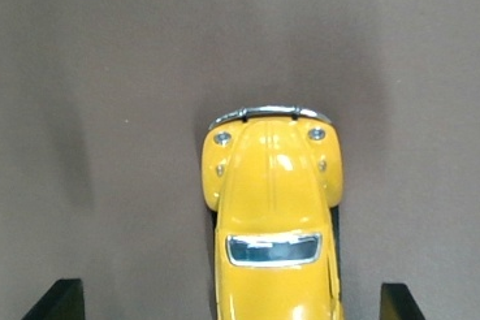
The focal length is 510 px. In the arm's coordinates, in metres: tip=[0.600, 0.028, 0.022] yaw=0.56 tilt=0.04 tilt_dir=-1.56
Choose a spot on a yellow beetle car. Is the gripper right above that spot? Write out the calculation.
Yellow beetle car: at (271, 169)
Where the gripper would land: (236, 293)
Gap right in the picture ≈ 0.012 m
Gap up in the picture ≈ 0.042 m
Picture right, in the arm's axes = (cos(yaw), sin(yaw)) = (cos(0.56), sin(0.56)) = (0.847, 0.531)
Picture up, in the arm's axes = (-sin(yaw), cos(yaw)) = (-0.531, 0.847)
Move = gap right × picture right + gap up × picture up = 0.012 × (0.847, 0.531) + 0.042 × (-0.531, 0.847) = (-0.012, 0.042) m
New position = tip + move = (0.600, 0.028) + (-0.012, 0.042) = (0.588, 0.070) m
Length of the move = √((-0.012)² + 0.042²) = 0.044 m
Lined up (within 0.02 m)? 0.044 ≥ 0.02, so no
